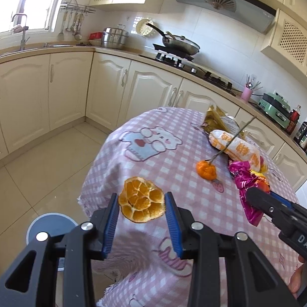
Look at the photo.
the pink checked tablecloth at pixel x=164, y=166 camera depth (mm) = 238
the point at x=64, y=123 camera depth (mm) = 1233
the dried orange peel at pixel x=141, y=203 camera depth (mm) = 116
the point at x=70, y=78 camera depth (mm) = 1009
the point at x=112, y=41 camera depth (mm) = 1234
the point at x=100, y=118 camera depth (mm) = 1381
